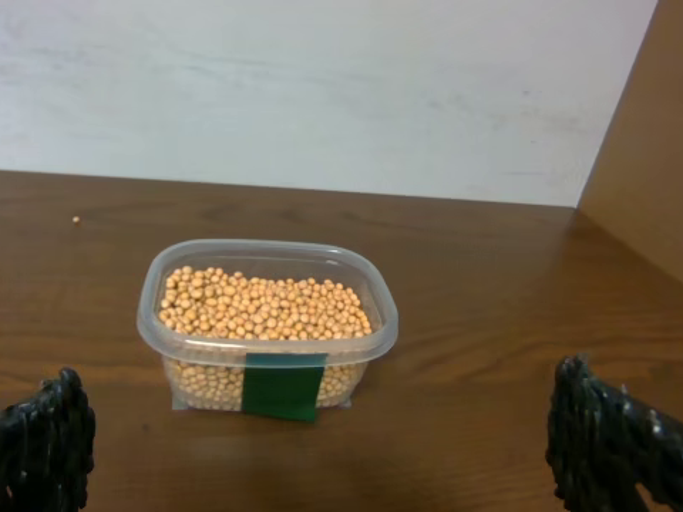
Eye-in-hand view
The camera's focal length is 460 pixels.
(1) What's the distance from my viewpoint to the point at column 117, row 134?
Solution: 539 mm
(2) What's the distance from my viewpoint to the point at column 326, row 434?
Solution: 295 mm
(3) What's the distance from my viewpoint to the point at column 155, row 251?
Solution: 443 mm
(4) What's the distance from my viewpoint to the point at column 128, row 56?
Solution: 500 mm
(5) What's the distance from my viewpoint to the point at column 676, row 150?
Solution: 576 mm
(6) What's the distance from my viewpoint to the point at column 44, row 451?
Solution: 79 mm
